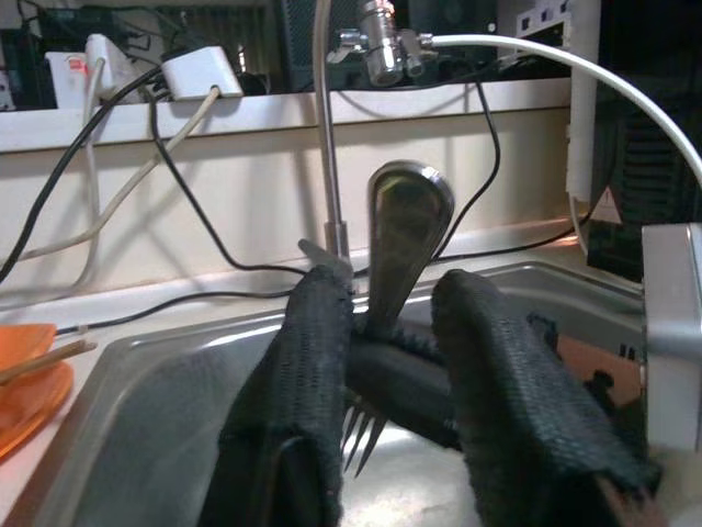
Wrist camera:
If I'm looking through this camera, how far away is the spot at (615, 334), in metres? I'd say 0.439 metres.
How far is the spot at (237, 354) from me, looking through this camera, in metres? It's roughly 0.470 metres from the lens.
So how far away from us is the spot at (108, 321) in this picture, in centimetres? Roughly 50.7 centimetres.
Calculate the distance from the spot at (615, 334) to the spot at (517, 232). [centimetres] My estimate is 25.0 centimetres.
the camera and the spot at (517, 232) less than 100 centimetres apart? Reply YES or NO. YES.
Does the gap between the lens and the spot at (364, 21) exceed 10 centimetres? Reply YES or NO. YES.
